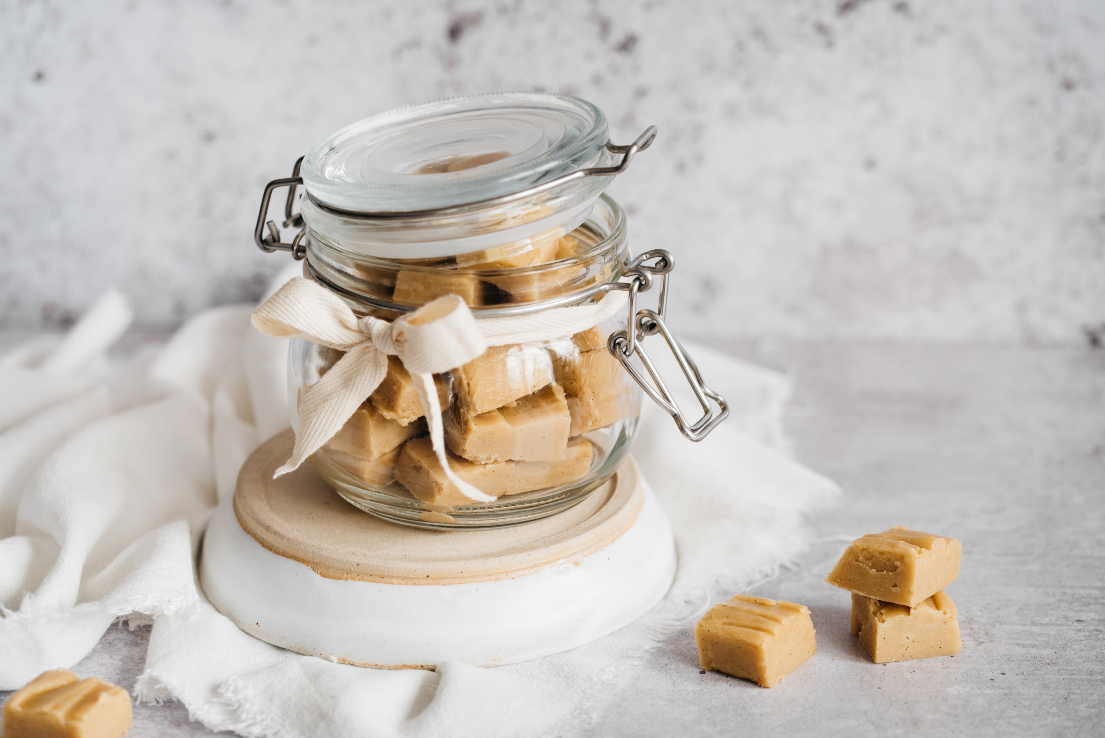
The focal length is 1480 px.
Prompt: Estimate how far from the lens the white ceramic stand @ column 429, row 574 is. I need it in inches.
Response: 17.7in from the camera.

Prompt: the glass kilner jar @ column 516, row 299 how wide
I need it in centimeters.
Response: My estimate is 11.5cm.

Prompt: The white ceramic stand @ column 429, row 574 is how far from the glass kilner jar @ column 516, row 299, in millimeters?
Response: Straight line: 88mm.

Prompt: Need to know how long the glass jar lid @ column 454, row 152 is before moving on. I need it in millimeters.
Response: 95mm.

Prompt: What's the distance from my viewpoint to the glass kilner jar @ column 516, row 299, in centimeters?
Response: Looks like 44.6cm.

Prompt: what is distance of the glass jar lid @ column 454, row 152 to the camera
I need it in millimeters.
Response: 465mm.

